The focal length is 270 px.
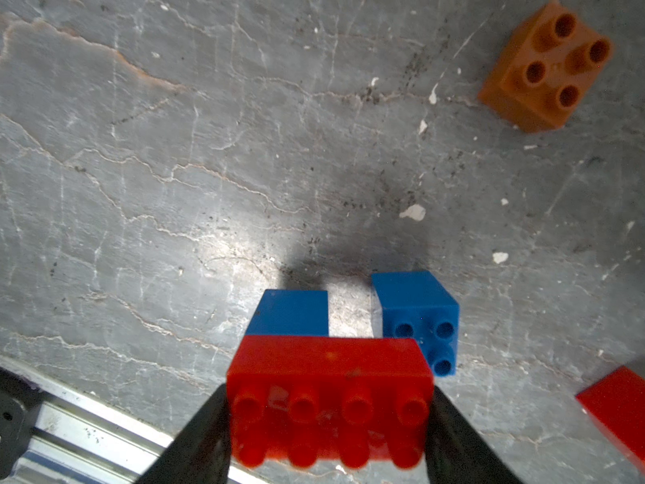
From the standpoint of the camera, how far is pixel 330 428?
8.3 cm

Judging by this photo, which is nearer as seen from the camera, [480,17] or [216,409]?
[216,409]

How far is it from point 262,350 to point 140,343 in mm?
120

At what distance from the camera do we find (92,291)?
0.160 metres

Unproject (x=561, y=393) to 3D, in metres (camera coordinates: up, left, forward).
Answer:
(-0.085, -0.144, 0.158)

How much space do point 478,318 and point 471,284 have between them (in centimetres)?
2.0

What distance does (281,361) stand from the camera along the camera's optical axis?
0.280 ft

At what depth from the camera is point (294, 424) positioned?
3.25 inches

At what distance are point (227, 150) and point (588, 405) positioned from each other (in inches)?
9.44

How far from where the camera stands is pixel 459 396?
163 millimetres

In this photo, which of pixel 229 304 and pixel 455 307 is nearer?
pixel 455 307

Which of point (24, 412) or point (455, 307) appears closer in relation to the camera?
point (455, 307)

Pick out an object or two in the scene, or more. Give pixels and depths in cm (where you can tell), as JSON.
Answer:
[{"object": "blue brick", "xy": [289, 312]}, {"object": "brown brick", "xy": [545, 67], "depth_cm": 10.0}, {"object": "long red lego brick", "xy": [329, 378], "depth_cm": 8.0}]

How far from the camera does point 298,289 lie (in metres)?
0.152

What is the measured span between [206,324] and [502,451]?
20.1cm

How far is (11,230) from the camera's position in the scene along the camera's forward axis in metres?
0.154

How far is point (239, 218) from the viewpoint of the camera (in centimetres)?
14.5

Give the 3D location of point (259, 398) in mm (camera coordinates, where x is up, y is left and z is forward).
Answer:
(-42, 18, 79)
